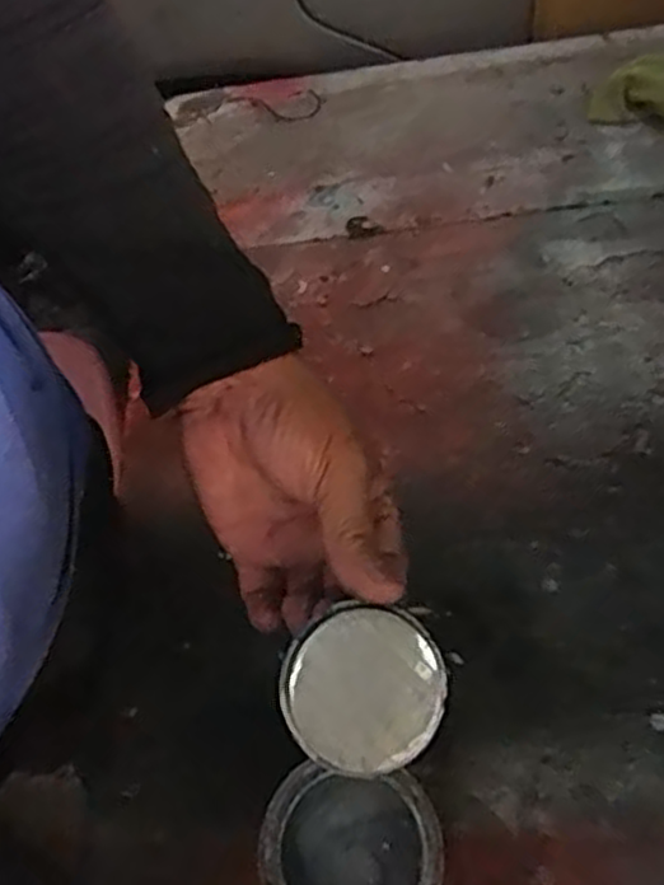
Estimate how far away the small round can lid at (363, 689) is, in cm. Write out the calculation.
Edge pixels: (360, 601), (360, 777)
Actual size: about 6.6 cm
Size in the image = 777 - 601 = 176 px
Focal length: about 850 px
Depth = focal length * actual size / size in the image = 850 * 6.6 / 176 = 31.9 cm
